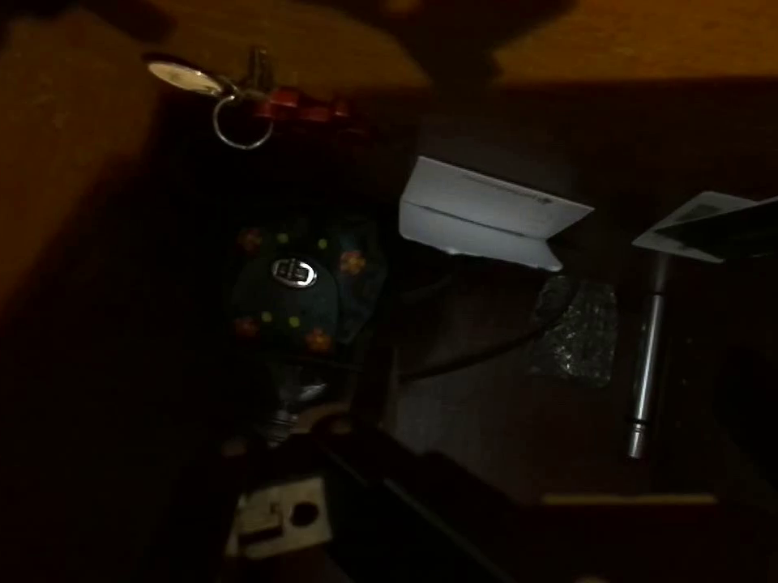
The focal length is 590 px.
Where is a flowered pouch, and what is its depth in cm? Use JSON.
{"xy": [295, 284], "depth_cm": 34.3}
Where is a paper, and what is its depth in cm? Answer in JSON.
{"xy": [493, 202], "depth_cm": 31.5}
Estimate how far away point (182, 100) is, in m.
0.279
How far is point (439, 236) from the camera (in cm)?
34.5
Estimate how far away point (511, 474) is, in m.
0.470
